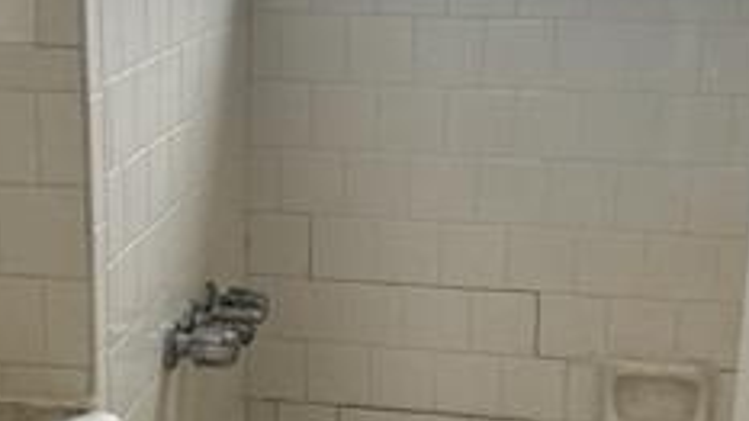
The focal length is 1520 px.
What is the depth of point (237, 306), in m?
2.330
